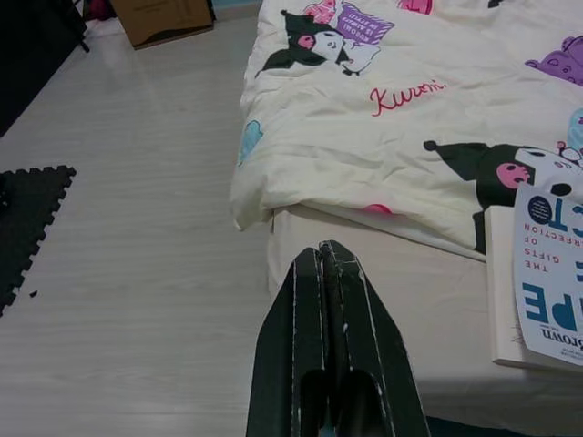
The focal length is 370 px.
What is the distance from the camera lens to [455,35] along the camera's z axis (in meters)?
0.65

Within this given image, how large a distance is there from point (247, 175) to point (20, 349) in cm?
74.7

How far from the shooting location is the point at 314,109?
0.58 metres

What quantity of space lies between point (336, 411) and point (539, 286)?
0.40 m

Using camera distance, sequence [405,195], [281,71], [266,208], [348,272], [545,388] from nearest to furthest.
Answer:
[348,272]
[545,388]
[405,195]
[266,208]
[281,71]

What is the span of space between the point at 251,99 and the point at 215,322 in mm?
497

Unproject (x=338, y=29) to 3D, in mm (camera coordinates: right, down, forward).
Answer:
(74, -353, 688)

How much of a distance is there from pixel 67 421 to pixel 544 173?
98.0 cm

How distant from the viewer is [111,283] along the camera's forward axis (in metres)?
0.95

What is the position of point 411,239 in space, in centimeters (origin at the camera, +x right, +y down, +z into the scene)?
(14.6, 2.5, 48.4)

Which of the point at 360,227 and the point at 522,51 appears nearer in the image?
the point at 360,227

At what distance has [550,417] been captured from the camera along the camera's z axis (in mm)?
417

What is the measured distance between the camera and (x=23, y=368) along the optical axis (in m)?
0.86

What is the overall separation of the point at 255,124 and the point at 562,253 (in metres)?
0.47

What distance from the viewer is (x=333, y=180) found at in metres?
0.51

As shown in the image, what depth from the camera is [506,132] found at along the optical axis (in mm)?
509

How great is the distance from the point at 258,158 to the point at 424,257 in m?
0.28

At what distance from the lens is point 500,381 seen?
389 mm

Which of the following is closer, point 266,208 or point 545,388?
point 545,388

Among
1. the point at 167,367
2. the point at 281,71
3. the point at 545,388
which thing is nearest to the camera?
the point at 545,388

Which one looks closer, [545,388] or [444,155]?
[545,388]

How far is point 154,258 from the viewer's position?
97.9 cm

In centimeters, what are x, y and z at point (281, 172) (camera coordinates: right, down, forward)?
(-2.5, -6.9, 53.5)
